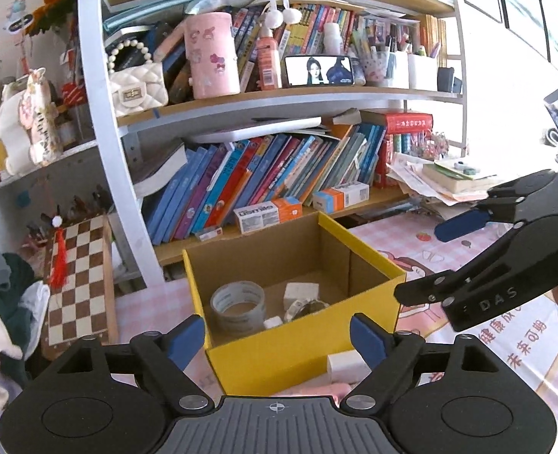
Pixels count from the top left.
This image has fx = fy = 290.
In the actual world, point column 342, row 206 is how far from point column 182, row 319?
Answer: 17.3 in.
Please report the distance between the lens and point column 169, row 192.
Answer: 22.6 in.
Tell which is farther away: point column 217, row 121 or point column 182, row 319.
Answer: Point column 217, row 121.
